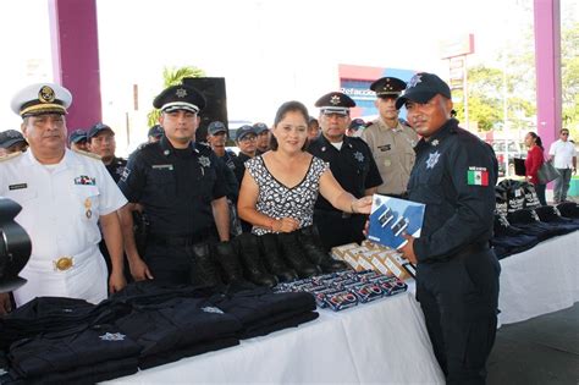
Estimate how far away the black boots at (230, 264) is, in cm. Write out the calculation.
Edge pixels: (222, 241), (236, 283)
Real span ≈ 19.9 cm
Span in pixels = √((236 - 222)² + (283 - 241)²) = 44 px
Focal length ≈ 520 px
Distance from the camera = focal length · real span / span in pixels = 520 · 19.9 / 44 = 235.2 cm
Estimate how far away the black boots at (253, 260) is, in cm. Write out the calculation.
Edge pixels: (242, 233), (266, 286)
Real span ≈ 26.7 cm
Span in pixels = √((266 - 242)² + (286 - 233)²) = 58 px
Distance from the camera = focal length · real span / span in pixels = 520 · 26.7 / 58 = 239.4 cm
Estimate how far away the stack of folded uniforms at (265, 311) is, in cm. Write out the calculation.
Edge pixels: (225, 313), (313, 295)
Real span ≈ 30.7 cm
Span in pixels = √((313 - 225)² + (313 - 295)²) = 90 px
Distance from the camera = focal length · real span / span in pixels = 520 · 30.7 / 90 = 177.4 cm
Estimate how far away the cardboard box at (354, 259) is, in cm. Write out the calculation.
Edge pixels: (356, 245), (356, 270)
Real span ≈ 12.3 cm
Span in pixels = 270 - 245 = 25 px
Distance from the camera = focal length · real span / span in pixels = 520 · 12.3 / 25 = 255.8 cm
